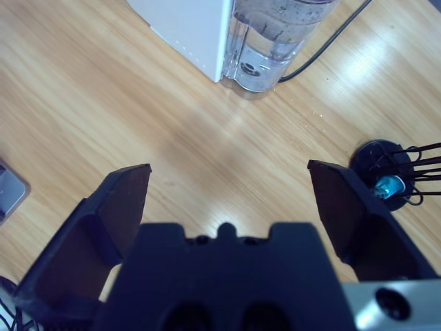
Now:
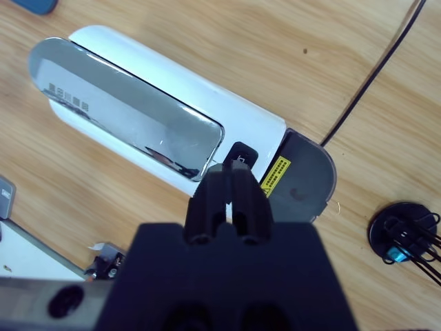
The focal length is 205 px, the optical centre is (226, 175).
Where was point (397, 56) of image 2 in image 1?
[371, 11]
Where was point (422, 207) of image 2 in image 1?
[399, 147]
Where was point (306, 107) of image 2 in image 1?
hidden
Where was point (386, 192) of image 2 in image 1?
[366, 127]
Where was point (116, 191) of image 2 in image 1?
[27, 61]
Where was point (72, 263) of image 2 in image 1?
out of view
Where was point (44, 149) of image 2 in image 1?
out of view
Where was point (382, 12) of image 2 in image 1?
out of view
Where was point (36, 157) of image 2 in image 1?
out of view
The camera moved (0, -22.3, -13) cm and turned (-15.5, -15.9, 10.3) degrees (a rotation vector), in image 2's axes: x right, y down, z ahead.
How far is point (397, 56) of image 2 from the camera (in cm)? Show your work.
In image 1: (371, 11)
Lens distortion: too large to triangulate
Depth ≈ 30.6 cm
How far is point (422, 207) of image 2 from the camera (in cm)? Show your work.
In image 1: (399, 147)
Lens distortion: small
Without the rotation = (399, 147) rotated by (15.5, 15.9, -10.3) degrees = (548, 6)
Disparity in y = 6 - 207 = -201 px
Pixels from centre = 6 - 175 = -169 px
Depth = (focal length · move down - pixels from centre · move ahead) / disparity = (205 · (-22.3) - (-169) · (-13)) / (-201) = (-4571.5 - 2197) / (-201) = -6768.5 / (-201) = 33.7 cm
